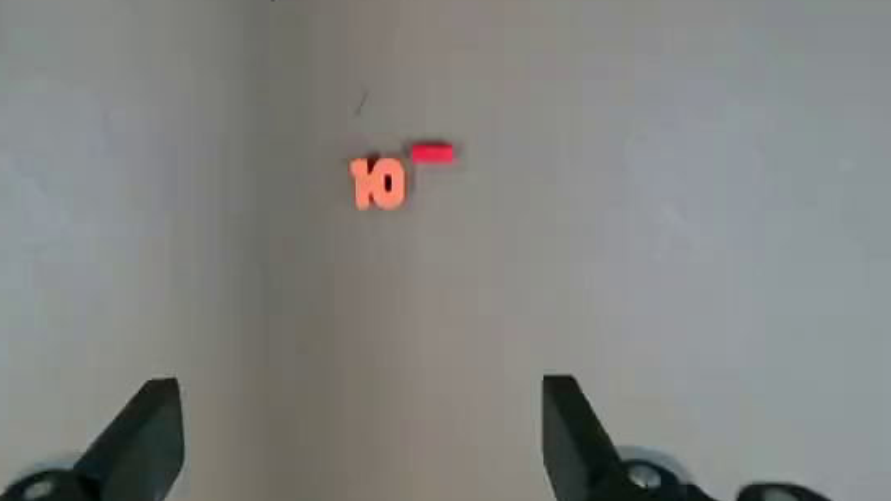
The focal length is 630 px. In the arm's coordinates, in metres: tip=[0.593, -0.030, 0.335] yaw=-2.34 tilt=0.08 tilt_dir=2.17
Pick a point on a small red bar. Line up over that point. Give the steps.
Small red bar: pixel (423, 150)
Where the gripper would land: (399, 147)
Error right in the image ≈ 0.018 m
Error up in the image ≈ -0.001 m
Image right, in the arm's axes = (cos(yaw), sin(yaw)) = (cos(-2.34), sin(-2.34)) = (-0.696, -0.718)
Image up, in the arm's axes = (-sin(yaw), cos(yaw)) = (0.718, -0.696)
Move = error right × image right + error up × image up = 0.018 × (-0.696, -0.718) + (-0.001) × (0.718, -0.696) = (-0.013, -0.012) m
Target = tip + move = (0.593, -0.030) + (-0.013, -0.012) = (0.580, -0.042) m
Distance to move = √((-0.013)² + (-0.012)²) = 0.018 m
Lined up before moving (within 0.02 m)? 0.018 < 0.02, so yes
